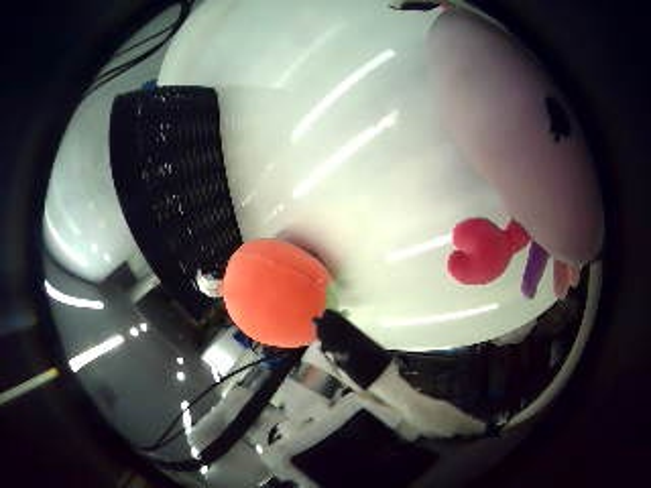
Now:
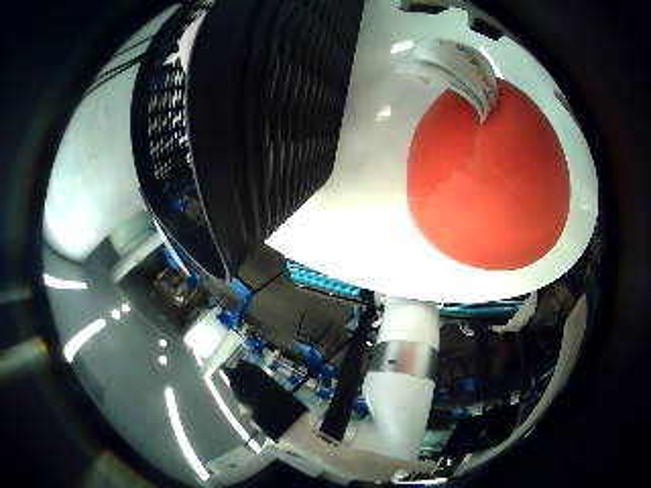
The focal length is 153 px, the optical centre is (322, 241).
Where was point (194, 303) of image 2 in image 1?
[212, 323]
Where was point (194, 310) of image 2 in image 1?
[211, 329]
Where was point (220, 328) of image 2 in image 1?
[237, 346]
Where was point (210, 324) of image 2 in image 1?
[227, 343]
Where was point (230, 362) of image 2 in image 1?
[247, 380]
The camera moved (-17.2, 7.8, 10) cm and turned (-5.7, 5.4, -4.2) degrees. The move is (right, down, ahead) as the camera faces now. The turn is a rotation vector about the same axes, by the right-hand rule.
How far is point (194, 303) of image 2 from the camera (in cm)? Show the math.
Same point in image 1: (212, 323)
Lens distortion: too large to triangulate
Depth by eye ~ 451.4 cm
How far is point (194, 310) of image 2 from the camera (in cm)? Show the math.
Same point in image 1: (211, 329)
Lens distortion: too large to triangulate
Depth by eye ~ 439.0 cm
